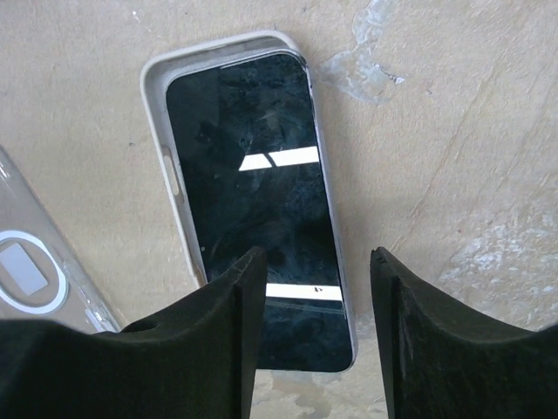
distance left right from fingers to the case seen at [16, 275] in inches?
Estimate: 7.3 inches to the left.
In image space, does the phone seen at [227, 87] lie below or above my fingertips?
The phone seen at [227, 87] appears above the fingertips in the photo.
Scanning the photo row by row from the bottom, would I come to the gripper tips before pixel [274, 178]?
Yes.
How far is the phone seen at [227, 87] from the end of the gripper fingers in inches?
Around 3.1 inches to the phone seen at [227, 87].
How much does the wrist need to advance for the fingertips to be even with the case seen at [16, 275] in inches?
Something like 1.3 inches.
